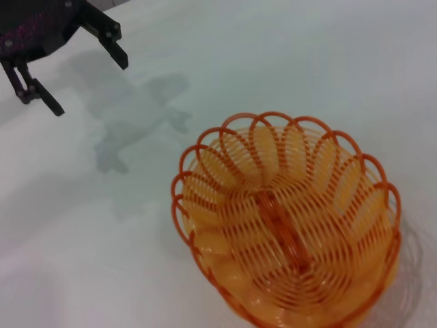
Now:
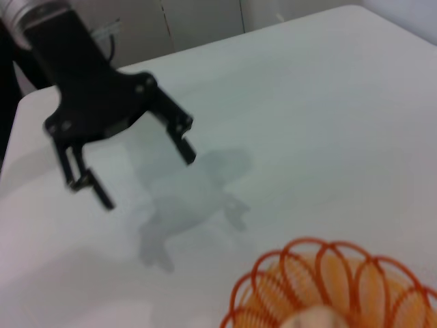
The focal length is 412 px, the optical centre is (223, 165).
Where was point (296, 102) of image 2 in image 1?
[227, 25]
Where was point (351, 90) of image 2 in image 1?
[275, 8]
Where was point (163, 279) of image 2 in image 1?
[119, 180]
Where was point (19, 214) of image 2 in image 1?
out of view
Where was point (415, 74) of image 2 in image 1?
out of view
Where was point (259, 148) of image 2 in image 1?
[196, 68]
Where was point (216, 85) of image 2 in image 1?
[151, 21]
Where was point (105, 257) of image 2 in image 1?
[65, 173]
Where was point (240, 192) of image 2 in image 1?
[181, 104]
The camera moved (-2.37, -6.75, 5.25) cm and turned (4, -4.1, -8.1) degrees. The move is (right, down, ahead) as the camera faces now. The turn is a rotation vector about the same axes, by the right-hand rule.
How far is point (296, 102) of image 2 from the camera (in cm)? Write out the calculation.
In image 1: (227, 25)
Lens distortion: small
Without the rotation = (227, 25) rotated by (-4, 4.1, 8.1) degrees = (273, 60)
Parallax in y = 60 - 102 = -42 px
Pixels from centre = 60 - 165 = -105 px
Depth = (focal length · move down - pixels from centre · move ahead) / parallax = (412 · (-6.75) - (-105) · 5.25) / (-42) = (-2781 - (-551.25)) / (-42) = -2229.75 / (-42) = 53.1 cm
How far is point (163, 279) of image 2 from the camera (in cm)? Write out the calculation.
In image 1: (119, 180)
Lens distortion: small
Without the rotation = (119, 180) rotated by (-4, 4.1, 8.1) degrees = (146, 196)
Parallax in y = 196 - 279 = -83 px
Pixels from centre = 196 - 165 = 31 px
Depth = (focal length · move down - pixels from centre · move ahead) / parallax = (412 · (-6.75) - 31 · 5.25) / (-83) = (-2781 - 162.75) / (-83) = -2943.75 / (-83) = 35.5 cm
